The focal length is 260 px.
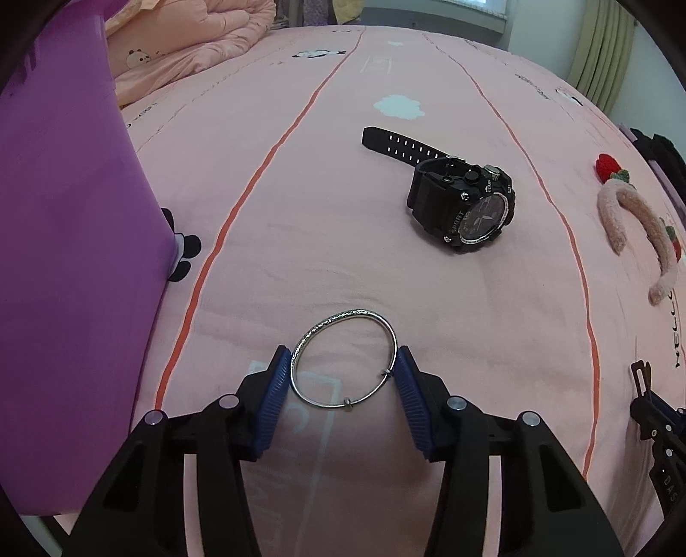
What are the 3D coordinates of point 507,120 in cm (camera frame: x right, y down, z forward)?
(22.3, -22.6, 25.1)

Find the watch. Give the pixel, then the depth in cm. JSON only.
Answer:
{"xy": [461, 202], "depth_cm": 12.0}

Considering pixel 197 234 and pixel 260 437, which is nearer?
pixel 260 437

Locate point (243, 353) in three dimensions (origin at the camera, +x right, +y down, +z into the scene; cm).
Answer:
(-4.9, 3.3, 12.1)

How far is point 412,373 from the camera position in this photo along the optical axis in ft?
0.319

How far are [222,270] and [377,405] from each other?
113 millimetres

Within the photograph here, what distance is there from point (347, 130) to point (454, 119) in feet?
0.430

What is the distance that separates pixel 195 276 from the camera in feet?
0.473

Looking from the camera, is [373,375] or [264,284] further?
[264,284]

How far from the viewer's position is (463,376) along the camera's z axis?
0.113 metres

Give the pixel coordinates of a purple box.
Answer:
(64, 236)

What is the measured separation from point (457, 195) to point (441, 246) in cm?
3.7

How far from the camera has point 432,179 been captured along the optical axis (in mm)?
127

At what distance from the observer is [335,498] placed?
87mm

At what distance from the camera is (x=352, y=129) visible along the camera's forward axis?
22.0 cm

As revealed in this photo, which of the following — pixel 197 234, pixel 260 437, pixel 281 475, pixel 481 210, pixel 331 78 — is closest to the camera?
pixel 260 437

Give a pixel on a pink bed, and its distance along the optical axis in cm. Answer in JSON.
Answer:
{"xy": [300, 214], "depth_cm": 16.4}

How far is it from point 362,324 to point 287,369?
4.2cm

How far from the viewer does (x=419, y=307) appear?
13.1 centimetres

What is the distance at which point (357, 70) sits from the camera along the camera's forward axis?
335mm

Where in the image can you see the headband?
(635, 223)
